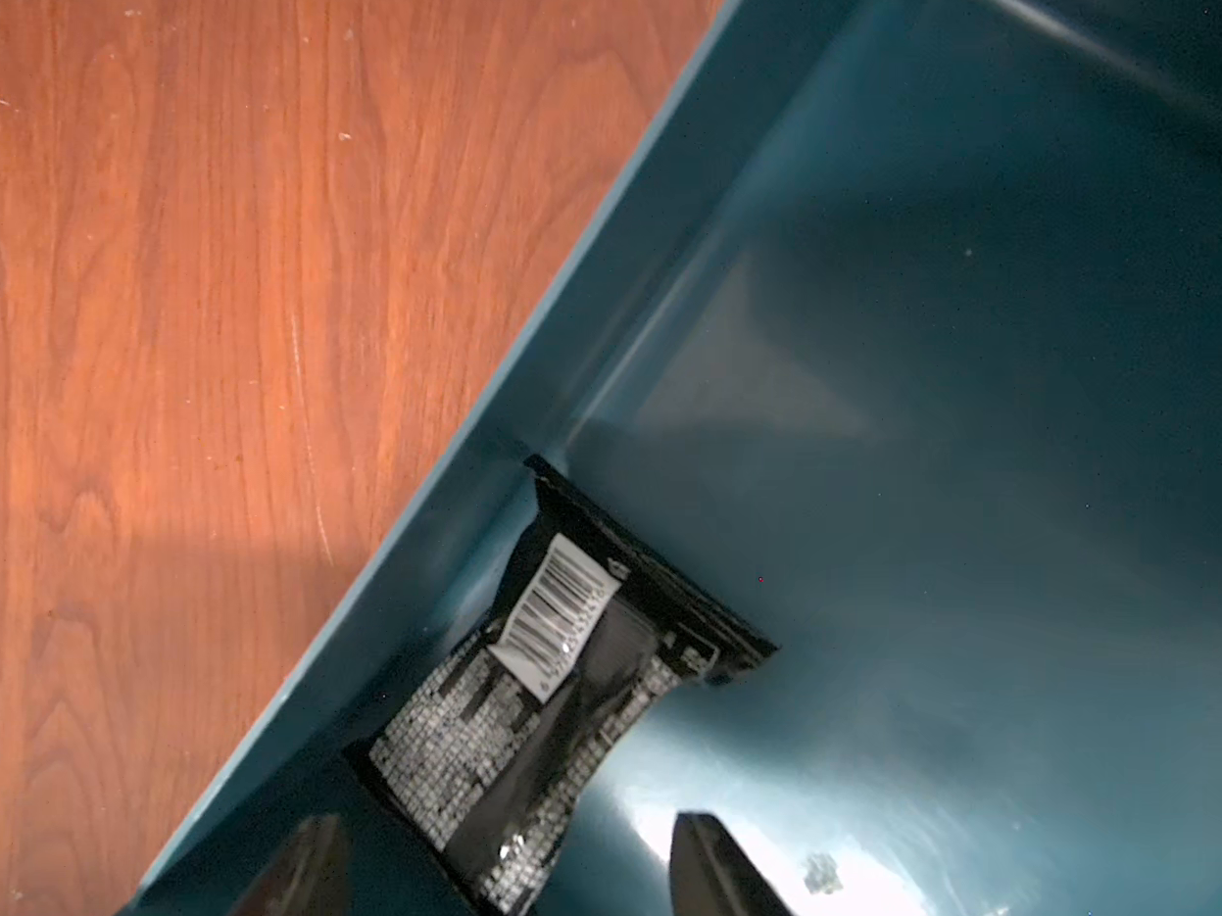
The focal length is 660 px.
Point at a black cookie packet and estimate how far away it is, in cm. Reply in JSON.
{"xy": [599, 626], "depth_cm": 11.7}
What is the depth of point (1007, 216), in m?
0.119
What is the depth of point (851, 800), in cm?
12.9
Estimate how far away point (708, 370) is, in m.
0.134
